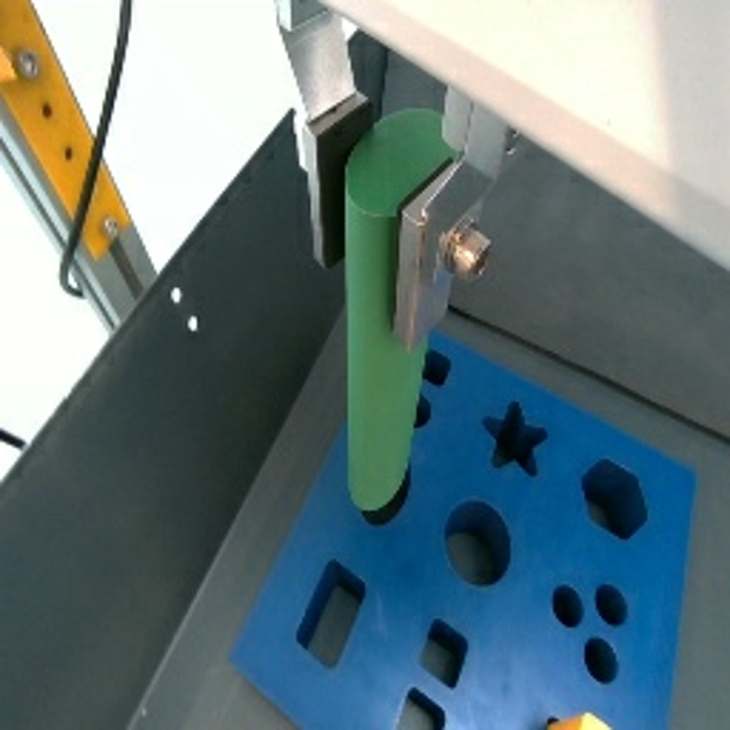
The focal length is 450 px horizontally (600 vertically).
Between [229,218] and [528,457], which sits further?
[528,457]

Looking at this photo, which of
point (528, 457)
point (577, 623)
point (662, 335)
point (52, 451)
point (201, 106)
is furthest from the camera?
point (201, 106)

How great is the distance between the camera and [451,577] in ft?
0.922

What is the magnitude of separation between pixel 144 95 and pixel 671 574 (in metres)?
0.621

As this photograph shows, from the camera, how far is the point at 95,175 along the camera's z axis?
0.251 meters

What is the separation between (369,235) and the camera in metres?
0.124

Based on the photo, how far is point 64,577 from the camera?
0.804ft

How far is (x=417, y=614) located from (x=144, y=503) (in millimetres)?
181

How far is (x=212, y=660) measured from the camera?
1.019 feet

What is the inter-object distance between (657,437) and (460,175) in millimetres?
356

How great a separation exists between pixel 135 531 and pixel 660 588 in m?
0.330

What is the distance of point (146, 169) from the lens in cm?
54.5

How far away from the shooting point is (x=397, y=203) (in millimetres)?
121

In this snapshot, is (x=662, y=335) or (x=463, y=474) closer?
(x=463, y=474)

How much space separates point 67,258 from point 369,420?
8.29 inches

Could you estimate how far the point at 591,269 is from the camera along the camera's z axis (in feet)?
1.255

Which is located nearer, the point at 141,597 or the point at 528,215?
the point at 141,597

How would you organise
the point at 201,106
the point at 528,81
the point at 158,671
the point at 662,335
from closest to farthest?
the point at 528,81, the point at 158,671, the point at 662,335, the point at 201,106

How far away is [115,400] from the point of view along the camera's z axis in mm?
256

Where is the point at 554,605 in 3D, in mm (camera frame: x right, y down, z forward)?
(132, 121, 295)

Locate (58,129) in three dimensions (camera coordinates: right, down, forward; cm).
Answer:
(-16.2, -9.6, 23.9)

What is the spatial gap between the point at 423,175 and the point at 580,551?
0.790 feet

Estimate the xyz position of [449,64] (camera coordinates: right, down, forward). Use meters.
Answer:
(0.016, -0.039, 0.077)
